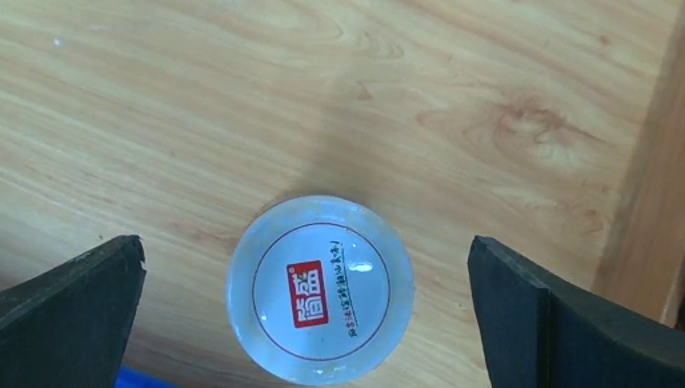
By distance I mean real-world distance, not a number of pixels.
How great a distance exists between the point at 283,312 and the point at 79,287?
0.082 meters

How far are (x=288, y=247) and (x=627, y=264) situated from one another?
7.37 inches

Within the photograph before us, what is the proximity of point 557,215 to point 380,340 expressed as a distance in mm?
149

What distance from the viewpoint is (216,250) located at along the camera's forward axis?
27.4cm

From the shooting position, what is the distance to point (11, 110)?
0.858 feet

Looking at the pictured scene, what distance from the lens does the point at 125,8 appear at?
26.7 centimetres

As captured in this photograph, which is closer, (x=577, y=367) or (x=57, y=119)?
(x=577, y=367)

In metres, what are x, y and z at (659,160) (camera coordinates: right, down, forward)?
(0.156, -0.017, 0.285)

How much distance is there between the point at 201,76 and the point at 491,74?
0.471 feet

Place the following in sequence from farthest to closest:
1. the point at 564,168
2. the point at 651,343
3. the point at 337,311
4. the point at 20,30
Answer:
the point at 564,168 → the point at 20,30 → the point at 337,311 → the point at 651,343

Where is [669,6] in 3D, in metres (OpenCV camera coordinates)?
(0.172, -0.099, 0.299)

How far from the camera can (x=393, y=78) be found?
11.13 inches

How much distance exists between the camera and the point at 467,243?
289mm

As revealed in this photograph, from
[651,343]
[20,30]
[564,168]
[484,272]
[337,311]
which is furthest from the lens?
[564,168]

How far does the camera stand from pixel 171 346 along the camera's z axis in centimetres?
27.3

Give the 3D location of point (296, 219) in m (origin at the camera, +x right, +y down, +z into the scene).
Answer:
(-0.015, 0.008, 0.183)

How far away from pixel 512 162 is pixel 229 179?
141 millimetres

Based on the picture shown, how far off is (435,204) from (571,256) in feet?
0.249

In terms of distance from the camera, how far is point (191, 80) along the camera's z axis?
0.889ft

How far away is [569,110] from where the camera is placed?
11.58 inches

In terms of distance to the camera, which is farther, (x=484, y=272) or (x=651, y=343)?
(x=484, y=272)

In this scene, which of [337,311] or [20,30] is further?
[20,30]

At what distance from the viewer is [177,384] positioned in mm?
274
